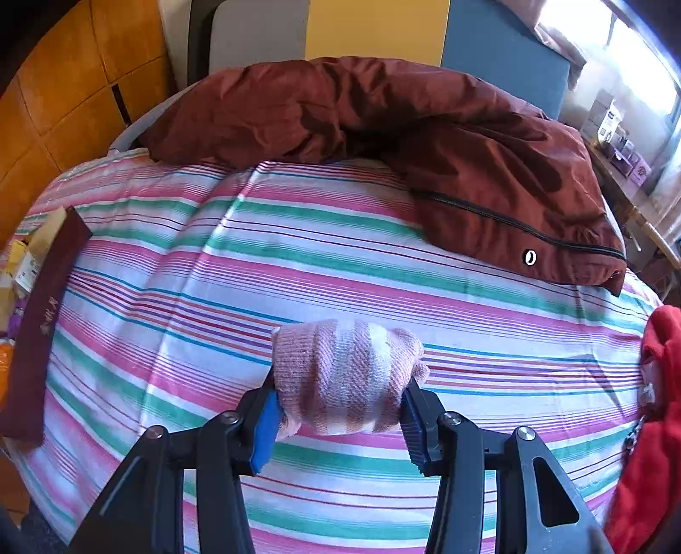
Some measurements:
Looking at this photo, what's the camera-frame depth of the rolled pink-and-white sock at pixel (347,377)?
About 9.4 cm.

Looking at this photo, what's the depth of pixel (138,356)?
About 14.8 cm.

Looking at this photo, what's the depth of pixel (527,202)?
About 17.7 cm.

